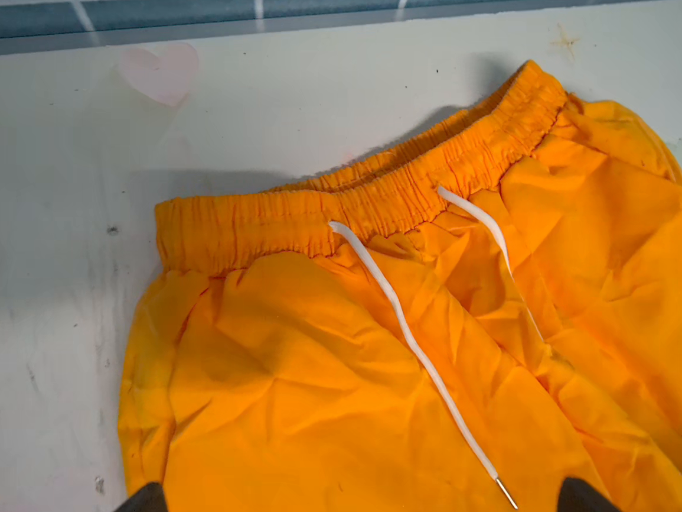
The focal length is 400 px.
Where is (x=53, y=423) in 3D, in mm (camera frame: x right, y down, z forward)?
(-155, 85, 222)

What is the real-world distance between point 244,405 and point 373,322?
0.083 metres

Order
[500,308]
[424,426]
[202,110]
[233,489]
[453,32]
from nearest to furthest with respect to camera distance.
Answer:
[233,489] < [424,426] < [500,308] < [202,110] < [453,32]

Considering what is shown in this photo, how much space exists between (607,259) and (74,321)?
346 mm

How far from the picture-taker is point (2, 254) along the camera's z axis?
0.243 m

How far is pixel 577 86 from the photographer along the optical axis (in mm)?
349

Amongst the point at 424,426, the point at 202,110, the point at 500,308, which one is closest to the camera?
the point at 424,426

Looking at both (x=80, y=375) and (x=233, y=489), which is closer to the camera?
(x=233, y=489)

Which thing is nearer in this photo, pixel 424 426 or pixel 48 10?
pixel 424 426

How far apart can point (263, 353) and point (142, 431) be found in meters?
0.069

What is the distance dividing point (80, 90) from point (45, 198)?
75 mm

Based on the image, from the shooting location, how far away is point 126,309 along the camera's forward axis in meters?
0.243

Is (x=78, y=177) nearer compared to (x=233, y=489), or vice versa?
(x=233, y=489)

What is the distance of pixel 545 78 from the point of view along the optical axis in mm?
310

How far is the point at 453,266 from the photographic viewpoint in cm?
26.5

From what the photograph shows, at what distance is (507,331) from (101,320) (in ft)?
0.803

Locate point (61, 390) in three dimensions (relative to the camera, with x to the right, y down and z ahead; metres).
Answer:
(-0.154, 0.070, 0.227)

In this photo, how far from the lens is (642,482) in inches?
8.38

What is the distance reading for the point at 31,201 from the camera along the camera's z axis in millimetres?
254

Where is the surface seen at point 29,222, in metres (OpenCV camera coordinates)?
(-0.186, -0.019, 0.250)

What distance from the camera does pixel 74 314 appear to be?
0.783ft

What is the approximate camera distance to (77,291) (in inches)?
9.56

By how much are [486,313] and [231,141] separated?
0.204 metres
